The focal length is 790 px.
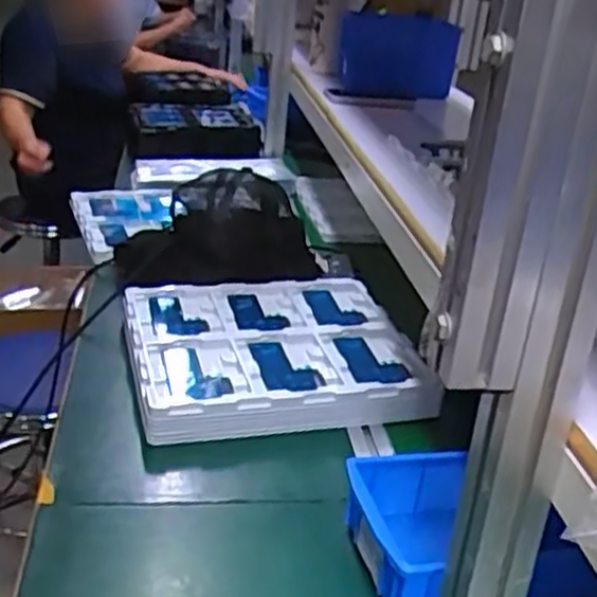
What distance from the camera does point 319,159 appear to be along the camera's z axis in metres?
1.799

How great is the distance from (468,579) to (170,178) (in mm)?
1107

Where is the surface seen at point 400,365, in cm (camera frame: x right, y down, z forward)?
(11.7, 7.7, 90.6)

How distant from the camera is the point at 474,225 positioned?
0.408m

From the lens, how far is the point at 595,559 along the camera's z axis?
1.271 feet

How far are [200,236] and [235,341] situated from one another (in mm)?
177

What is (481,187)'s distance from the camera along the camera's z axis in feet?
1.315

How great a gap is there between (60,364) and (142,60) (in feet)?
4.164

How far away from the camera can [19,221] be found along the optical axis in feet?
7.301

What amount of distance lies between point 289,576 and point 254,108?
1.633m

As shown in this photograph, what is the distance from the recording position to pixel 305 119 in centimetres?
162.3

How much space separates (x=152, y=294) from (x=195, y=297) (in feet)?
0.180

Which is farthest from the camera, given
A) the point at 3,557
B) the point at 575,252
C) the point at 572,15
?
the point at 3,557

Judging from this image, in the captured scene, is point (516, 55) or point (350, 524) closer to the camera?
point (516, 55)

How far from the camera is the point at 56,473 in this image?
72.4 centimetres

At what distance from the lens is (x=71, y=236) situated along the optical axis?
2138mm

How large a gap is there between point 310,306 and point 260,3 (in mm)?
741

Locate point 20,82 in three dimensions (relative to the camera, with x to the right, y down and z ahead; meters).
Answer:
(-0.754, -0.587, 2.101)

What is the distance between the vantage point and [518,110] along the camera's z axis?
0.383 m

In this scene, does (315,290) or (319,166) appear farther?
(319,166)

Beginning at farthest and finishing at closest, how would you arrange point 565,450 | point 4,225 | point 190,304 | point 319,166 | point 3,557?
point 4,225, point 319,166, point 3,557, point 190,304, point 565,450

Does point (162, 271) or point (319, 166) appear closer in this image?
point (162, 271)

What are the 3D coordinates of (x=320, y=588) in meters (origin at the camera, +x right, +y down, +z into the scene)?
(0.017, 0.229, 0.633)
